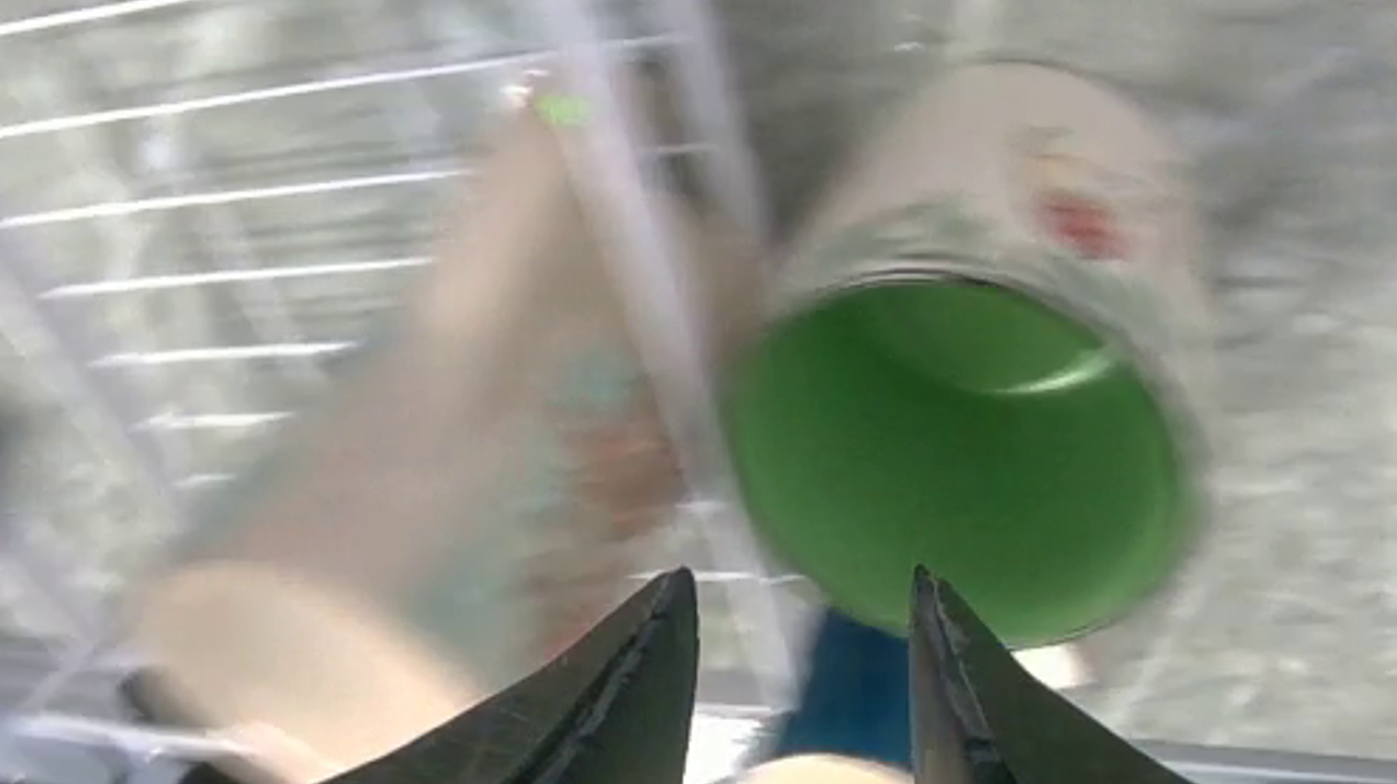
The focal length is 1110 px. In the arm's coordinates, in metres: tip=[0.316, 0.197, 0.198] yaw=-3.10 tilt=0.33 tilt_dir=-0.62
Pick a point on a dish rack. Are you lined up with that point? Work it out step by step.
Dish rack: pixel (224, 32)
Going straight down, the gripper lands at: (923, 304)
Offset right in the image ≈ -0.240 m
Offset up in the image ≈ 0.001 m
Image right, in the arm's axes = (cos(yaw), sin(yaw)) = (cos(-3.10), sin(-3.10)) = (-0.999, -0.042)
Image up, in the arm's axes = (-sin(yaw), cos(yaw)) = (0.042, -0.999)
Move = offset right × image right + offset up × image up = -0.240 × (-0.999, -0.042) + 0.001 × (0.042, -0.999) = (0.240, 0.009) m
New position = tip + move = (0.316, 0.197) + (0.240, 0.009) = (0.556, 0.206) m
Length of the move = √(0.240² + 0.009²) = 0.240 m
Lined up (within 0.02 m)? 0.240 ≥ 0.02, so no
